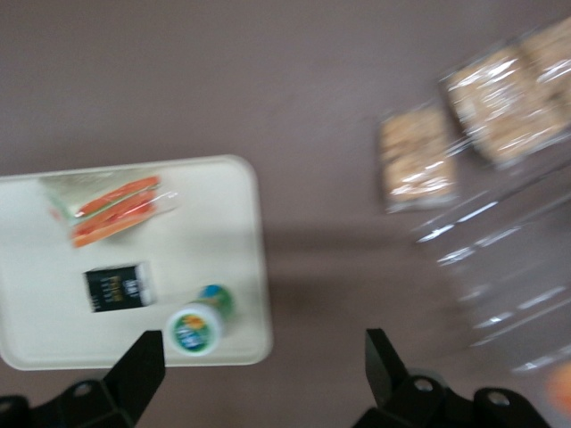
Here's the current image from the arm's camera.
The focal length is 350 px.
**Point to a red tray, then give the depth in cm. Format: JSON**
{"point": null, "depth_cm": null}

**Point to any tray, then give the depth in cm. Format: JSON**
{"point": [36, 286], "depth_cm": 46.4}

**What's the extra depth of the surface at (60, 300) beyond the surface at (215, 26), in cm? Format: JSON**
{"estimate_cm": 6.7}

